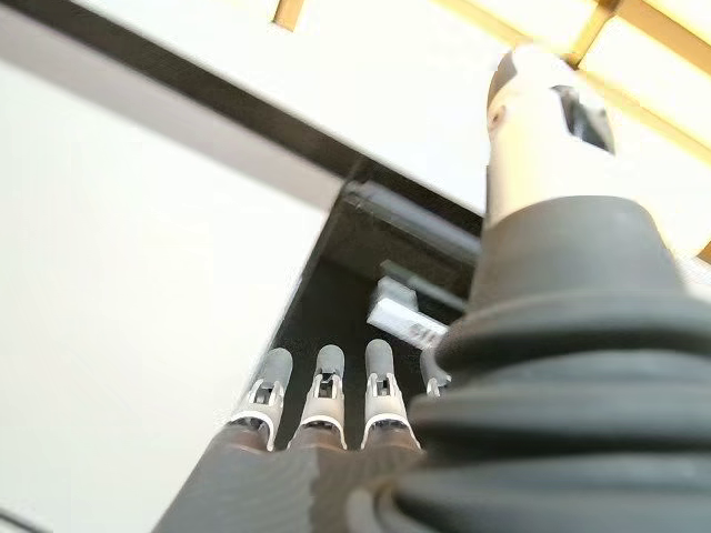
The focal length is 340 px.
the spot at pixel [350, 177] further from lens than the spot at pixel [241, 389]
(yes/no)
no
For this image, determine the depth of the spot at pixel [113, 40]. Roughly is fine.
26cm
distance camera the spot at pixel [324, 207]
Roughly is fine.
30cm
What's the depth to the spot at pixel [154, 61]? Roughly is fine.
26cm
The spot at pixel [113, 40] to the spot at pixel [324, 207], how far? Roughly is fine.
20cm
